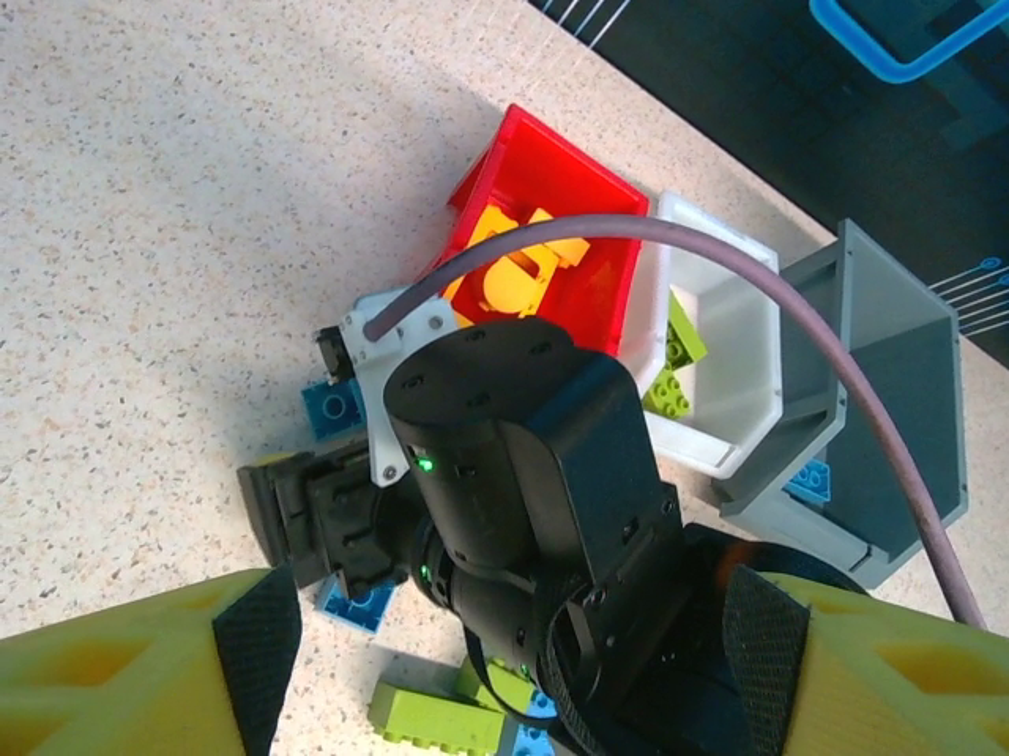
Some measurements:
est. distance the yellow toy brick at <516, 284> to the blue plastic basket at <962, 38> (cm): 44
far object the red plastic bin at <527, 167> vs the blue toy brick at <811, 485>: blue toy brick
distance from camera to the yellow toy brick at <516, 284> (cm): 39
